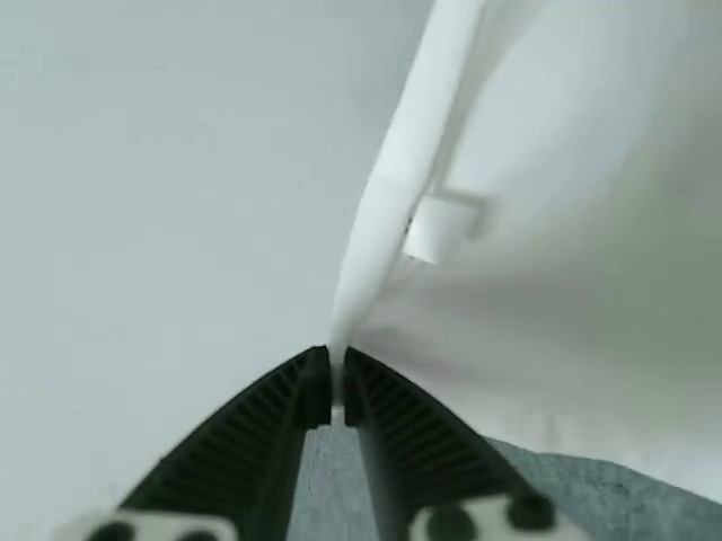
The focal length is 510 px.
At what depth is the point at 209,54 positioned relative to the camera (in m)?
0.319

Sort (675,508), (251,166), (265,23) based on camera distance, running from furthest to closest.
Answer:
(251,166) > (265,23) > (675,508)

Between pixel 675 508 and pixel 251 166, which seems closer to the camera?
pixel 675 508

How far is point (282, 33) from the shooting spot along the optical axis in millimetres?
322

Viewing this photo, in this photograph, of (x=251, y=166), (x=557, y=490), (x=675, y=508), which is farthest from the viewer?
(x=251, y=166)

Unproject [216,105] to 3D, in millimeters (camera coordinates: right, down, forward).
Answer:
(-93, -108, 331)

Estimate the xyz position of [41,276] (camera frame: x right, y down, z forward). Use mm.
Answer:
(-217, 4, 348)

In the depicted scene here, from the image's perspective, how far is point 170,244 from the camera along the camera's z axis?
36.0 centimetres

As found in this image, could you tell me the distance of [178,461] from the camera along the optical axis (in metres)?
0.090

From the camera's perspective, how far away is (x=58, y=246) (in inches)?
13.53

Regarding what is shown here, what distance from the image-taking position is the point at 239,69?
0.325 meters

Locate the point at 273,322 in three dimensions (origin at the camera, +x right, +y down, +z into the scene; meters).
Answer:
(-0.069, 0.042, 0.409)

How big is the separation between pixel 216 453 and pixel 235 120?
0.932ft

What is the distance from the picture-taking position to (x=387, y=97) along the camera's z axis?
363mm

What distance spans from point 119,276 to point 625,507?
33.2 cm

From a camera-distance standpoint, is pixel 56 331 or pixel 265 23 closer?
pixel 265 23

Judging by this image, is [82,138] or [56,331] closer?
[82,138]

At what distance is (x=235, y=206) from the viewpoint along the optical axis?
36.2 centimetres

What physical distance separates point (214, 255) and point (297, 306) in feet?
0.257

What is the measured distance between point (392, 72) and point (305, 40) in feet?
0.212

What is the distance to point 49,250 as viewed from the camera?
13.53 inches

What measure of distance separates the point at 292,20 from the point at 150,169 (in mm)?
133

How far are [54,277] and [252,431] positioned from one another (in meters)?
0.315
